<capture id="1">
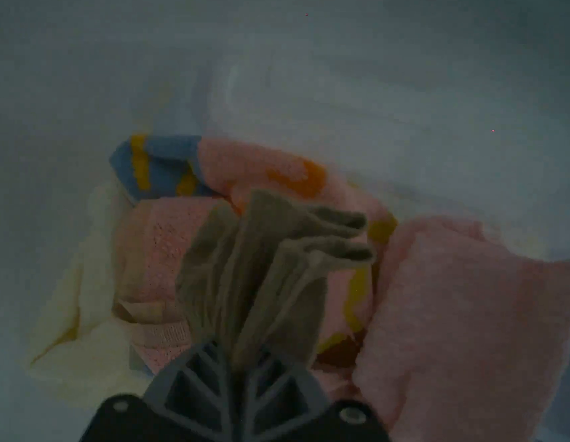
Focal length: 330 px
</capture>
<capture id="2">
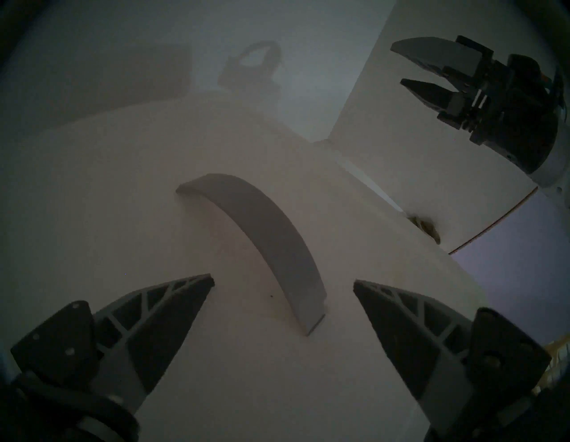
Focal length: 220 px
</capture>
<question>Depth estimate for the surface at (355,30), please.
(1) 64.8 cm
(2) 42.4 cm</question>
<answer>(2)</answer>
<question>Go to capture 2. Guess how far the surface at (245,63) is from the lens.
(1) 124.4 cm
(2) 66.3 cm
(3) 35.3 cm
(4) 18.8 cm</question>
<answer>(3)</answer>
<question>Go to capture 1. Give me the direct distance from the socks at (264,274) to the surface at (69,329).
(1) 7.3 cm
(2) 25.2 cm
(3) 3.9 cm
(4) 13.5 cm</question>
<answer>(2)</answer>
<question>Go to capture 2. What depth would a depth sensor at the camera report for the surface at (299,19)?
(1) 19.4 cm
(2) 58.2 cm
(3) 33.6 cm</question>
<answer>(3)</answer>
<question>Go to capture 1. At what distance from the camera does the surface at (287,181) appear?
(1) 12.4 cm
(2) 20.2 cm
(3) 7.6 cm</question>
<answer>(2)</answer>
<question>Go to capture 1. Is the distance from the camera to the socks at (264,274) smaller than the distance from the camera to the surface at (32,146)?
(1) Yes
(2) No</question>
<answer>(1)</answer>
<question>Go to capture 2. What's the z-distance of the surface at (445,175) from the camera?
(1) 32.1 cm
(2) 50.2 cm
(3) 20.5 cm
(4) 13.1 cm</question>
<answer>(2)</answer>
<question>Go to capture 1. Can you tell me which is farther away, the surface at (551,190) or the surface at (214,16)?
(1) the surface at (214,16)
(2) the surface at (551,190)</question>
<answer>(1)</answer>
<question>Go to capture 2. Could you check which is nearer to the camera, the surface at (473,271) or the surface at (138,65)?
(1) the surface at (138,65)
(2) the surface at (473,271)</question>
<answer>(1)</answer>
